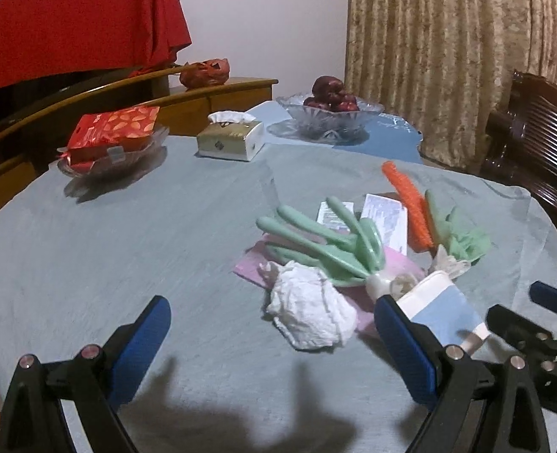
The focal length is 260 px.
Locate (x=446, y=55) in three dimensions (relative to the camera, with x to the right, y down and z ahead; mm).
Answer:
(1343, -1360, 1410)

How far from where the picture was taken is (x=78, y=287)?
0.773 feet

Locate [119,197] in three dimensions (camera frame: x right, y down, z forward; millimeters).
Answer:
(-284, -53, 403)

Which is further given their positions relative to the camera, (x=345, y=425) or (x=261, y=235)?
(x=261, y=235)

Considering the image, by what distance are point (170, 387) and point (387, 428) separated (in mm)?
166

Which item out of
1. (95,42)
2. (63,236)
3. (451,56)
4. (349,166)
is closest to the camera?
(63,236)

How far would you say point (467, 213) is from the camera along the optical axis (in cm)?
33.6

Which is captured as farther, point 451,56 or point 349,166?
point 451,56

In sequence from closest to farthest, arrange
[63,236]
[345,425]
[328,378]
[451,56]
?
[345,425]
[328,378]
[63,236]
[451,56]

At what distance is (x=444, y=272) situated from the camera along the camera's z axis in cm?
19.1

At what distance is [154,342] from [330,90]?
0.616 meters

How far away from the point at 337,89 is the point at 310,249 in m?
0.481

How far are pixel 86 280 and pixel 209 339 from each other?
0.592 feet

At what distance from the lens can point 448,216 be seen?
306 millimetres

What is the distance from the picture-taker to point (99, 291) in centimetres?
23.5

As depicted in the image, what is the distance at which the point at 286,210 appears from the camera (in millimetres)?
246

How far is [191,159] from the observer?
0.519 metres

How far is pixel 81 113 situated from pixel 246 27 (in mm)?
1250

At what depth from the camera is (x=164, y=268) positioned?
10.52 inches

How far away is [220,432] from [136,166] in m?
0.462

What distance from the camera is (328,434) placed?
134 millimetres

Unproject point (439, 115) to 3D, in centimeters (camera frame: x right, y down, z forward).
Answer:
(133.2, -92.1, 171.9)

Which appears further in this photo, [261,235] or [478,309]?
[261,235]
